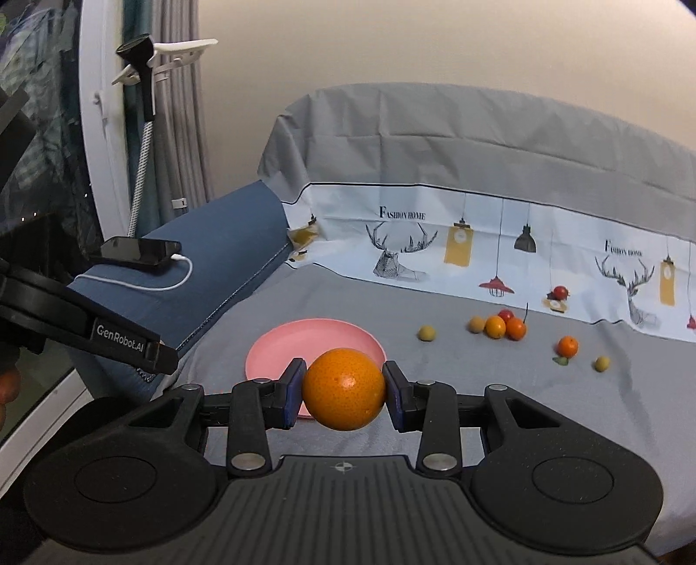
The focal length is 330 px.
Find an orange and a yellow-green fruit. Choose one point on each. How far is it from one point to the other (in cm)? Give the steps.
Orange: pixel (344, 387), depth ~ 11.7 cm
Yellow-green fruit: pixel (426, 334), depth ~ 52.6 cm
Difference in the image plane ~ 14.0 cm
Depth difference = 52.6 - 11.7 = 40.9 cm
Straight-line distance = sqrt(difference in the image plane**2 + depth difference**2) = sqrt(14.0**2 + 40.9**2) = 43.2 cm
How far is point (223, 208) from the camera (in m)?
0.65
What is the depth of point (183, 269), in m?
0.45
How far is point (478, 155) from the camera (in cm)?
67.8
